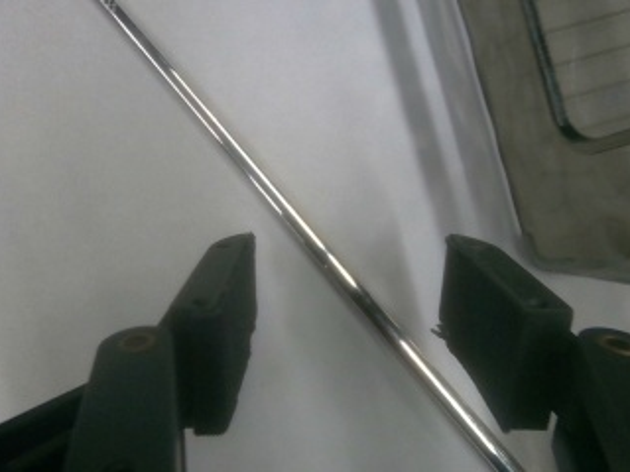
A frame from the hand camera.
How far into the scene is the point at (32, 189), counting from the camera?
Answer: 121mm
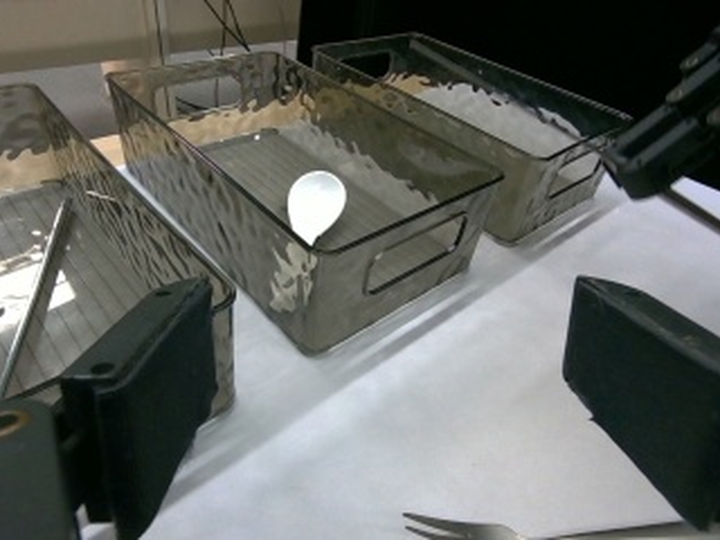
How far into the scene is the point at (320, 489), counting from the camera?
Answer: 218mm
